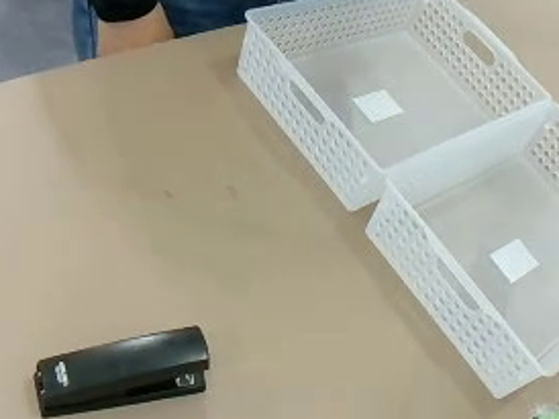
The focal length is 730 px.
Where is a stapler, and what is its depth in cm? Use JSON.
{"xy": [123, 370], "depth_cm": 46.4}
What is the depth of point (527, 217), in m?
0.758
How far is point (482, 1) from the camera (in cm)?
100.1
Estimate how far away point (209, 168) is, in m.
0.643
